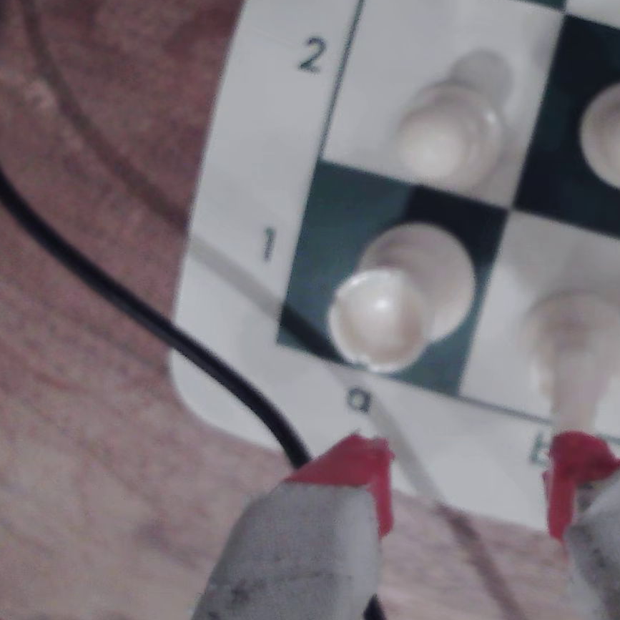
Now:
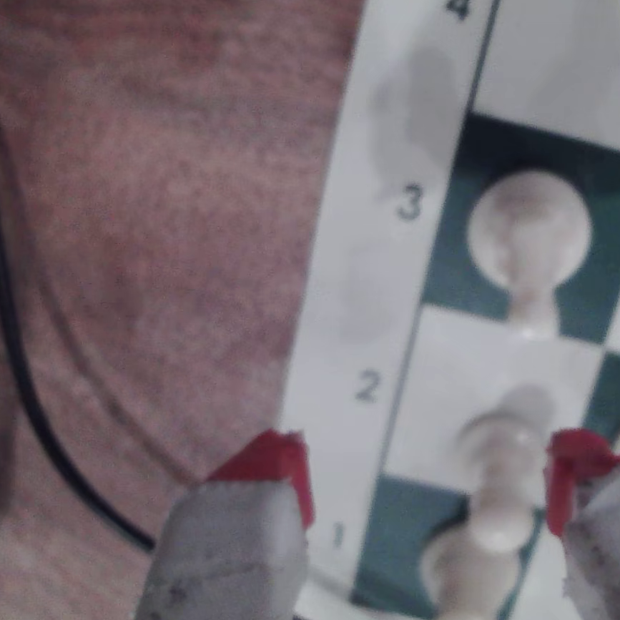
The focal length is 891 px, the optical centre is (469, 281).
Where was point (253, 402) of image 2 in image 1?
[195, 86]
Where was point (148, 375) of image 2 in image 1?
[99, 69]
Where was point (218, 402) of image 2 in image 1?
[161, 92]
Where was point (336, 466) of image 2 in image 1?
[272, 156]
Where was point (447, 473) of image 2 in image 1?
[391, 161]
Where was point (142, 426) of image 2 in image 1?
[85, 128]
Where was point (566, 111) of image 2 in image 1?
out of view
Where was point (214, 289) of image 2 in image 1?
out of view
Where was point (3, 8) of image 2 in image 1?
out of view
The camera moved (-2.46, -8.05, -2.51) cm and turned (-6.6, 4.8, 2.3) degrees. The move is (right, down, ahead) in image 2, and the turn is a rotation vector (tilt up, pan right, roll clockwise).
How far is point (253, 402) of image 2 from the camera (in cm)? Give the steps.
Match in image 1: (195, 86)
Lens distortion: too large to triangulate
Estimated depth: about 18.1 cm
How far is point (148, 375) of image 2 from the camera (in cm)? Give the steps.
Match in image 1: (99, 69)
Lens distortion: too large to triangulate
Estimated depth: about 17.9 cm
